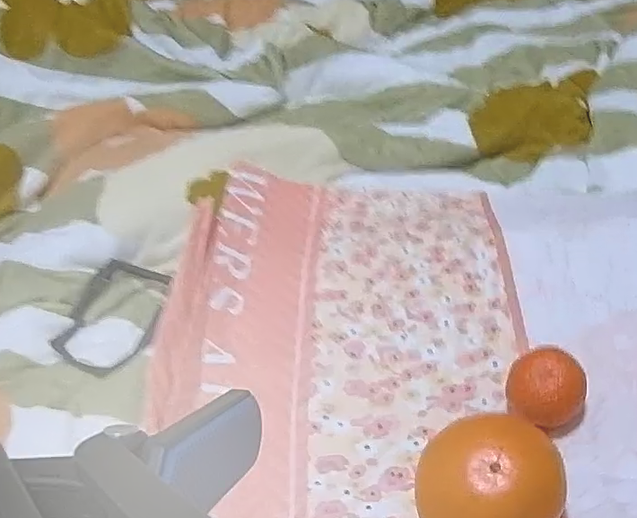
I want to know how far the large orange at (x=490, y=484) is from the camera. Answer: 0.224 metres
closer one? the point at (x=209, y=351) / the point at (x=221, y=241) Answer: The point at (x=209, y=351)
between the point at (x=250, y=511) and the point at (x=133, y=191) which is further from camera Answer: The point at (x=133, y=191)
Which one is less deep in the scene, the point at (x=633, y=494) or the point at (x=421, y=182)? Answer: The point at (x=633, y=494)
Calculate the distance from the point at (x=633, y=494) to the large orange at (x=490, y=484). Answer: 0.078 metres
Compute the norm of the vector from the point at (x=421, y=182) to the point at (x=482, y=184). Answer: 0.068 metres
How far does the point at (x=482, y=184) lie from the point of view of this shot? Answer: 0.725 metres
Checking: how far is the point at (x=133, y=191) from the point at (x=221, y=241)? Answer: 0.377 metres
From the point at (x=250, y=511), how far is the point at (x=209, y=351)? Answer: 0.094 metres
